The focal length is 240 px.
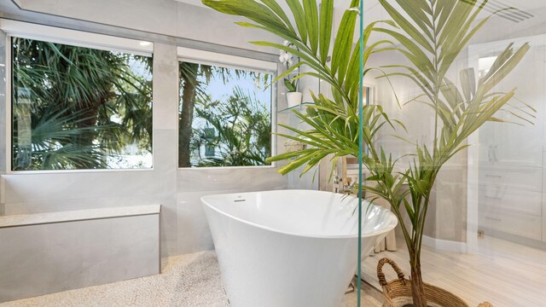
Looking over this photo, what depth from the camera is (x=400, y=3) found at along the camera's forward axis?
2.30 feet

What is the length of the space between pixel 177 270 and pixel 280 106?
6.51 ft

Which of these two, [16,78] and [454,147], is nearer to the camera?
[454,147]

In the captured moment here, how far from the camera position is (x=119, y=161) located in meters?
2.32

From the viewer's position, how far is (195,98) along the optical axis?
103 inches

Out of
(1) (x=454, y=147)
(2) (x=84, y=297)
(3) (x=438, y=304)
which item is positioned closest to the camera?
(1) (x=454, y=147)

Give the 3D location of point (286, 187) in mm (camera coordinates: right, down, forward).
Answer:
(160, 408, 2922)

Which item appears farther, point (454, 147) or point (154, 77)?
point (154, 77)

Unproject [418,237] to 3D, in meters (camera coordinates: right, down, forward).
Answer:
(0.52, 0.30, 0.86)

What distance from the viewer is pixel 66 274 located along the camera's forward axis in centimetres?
179

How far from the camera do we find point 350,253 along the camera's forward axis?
1065 millimetres

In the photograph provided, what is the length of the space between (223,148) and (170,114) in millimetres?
660

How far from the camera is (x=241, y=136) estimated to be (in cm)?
282

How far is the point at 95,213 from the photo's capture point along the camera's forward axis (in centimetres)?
197

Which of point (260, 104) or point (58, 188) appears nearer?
point (58, 188)

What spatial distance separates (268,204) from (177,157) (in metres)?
1.03

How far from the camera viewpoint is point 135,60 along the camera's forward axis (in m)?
2.38

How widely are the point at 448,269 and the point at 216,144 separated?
7.56 ft

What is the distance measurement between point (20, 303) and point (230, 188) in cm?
173

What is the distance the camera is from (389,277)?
1.44 metres

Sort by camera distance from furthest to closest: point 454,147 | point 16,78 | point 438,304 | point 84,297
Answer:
point 16,78 → point 84,297 → point 438,304 → point 454,147

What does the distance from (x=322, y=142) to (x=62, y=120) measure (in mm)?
2408

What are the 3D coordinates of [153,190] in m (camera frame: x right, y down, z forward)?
(-1.16, 0.36, 2.32)
